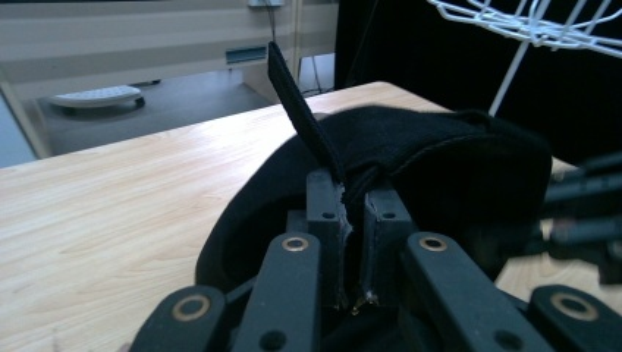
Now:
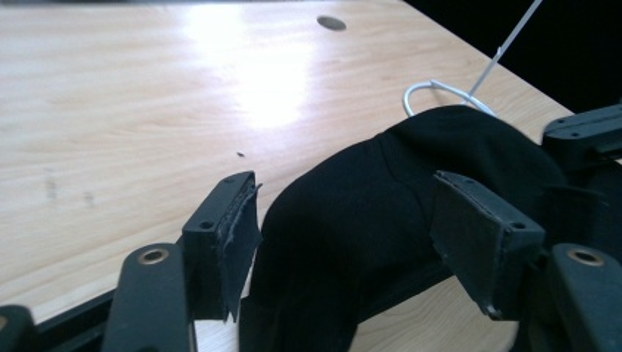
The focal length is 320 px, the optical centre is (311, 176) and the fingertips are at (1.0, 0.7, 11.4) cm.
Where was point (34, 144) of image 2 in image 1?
[43, 302]
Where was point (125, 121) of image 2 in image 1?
[130, 260]
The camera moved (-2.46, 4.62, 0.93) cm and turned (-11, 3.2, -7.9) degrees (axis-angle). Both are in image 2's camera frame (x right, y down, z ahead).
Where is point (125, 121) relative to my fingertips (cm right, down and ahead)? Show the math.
Same point in image 1: (130, 260)
Lens distortion: small
Corrected for the turn = (130, 260) rotated by (11, -3.2, 7.9) degrees = (105, 172)
Parallax in y = 172 − 121 = 51 px
Pixels from centre = 172 − 176 = -4 px
Depth = (focal length × move down − pixels from centre × move ahead) ÷ parallax = (320 × 4.62 − (-4) × 0.93) ÷ 51 = (1478.4 − (-3.72)) ÷ 51 = 1482.12 ÷ 51 = 29.1 cm
Right of the camera ≈ -17.1 cm
Down from the camera ≈ -5.1 cm
Offset = (right, down, depth) − fingertips = (-17.1, -5.1, 29.1) − (1.0, 0.7, 11.4) = (-18.1, -5.8, 17.7) cm
Between the fingers? no
